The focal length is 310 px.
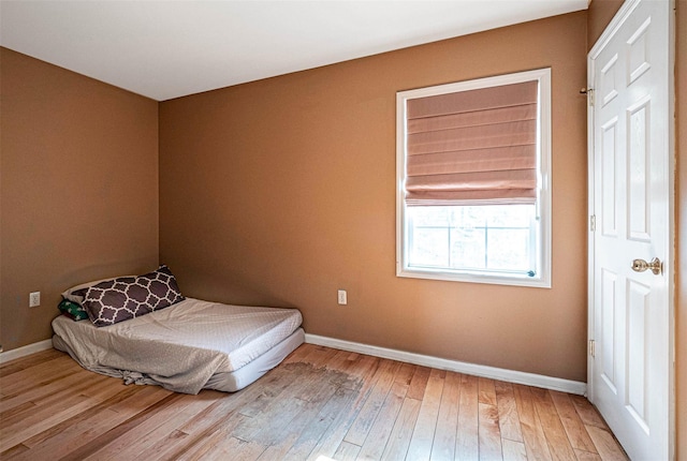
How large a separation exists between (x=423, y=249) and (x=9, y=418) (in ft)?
9.24

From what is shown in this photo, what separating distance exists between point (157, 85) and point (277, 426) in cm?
329

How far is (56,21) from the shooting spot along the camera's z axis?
2125 millimetres

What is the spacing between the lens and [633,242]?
1.45 metres

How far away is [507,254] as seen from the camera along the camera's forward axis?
2.28m

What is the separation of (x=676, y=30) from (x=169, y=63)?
324 centimetres

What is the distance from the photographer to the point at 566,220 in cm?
207

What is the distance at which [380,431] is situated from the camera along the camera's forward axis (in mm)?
1723

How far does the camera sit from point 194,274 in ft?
11.4

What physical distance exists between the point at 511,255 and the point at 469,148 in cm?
84

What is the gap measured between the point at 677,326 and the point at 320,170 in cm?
237

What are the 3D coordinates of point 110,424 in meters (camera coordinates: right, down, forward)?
(-1.31, 1.09, 1.77)

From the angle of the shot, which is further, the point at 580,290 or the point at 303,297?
the point at 303,297

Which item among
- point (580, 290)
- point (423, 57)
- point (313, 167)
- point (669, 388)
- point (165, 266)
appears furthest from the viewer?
point (165, 266)

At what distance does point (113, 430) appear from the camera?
1.71m

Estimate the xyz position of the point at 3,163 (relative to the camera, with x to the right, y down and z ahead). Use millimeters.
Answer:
(-2663, -526, 2457)

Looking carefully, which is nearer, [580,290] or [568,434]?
[568,434]

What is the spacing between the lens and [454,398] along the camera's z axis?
202 cm

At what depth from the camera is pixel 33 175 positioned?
104 inches

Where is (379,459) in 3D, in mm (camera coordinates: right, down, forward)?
(175, 1114, 1523)

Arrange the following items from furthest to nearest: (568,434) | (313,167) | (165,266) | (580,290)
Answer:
(165,266), (313,167), (580,290), (568,434)

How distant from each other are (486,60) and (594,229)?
53.2 inches

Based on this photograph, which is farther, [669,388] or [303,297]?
[303,297]
